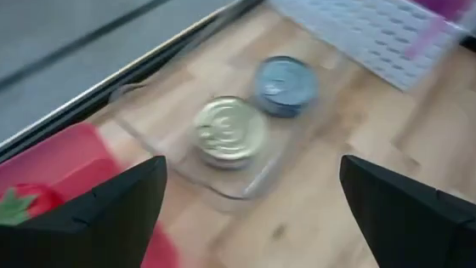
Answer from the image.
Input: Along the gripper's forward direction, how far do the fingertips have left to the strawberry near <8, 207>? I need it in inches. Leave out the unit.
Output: 4.2
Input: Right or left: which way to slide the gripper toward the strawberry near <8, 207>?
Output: left
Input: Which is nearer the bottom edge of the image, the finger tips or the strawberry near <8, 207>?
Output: the strawberry near <8, 207>
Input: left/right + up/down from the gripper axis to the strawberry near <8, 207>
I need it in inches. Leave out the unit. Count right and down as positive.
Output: (-8.3, 4.1)
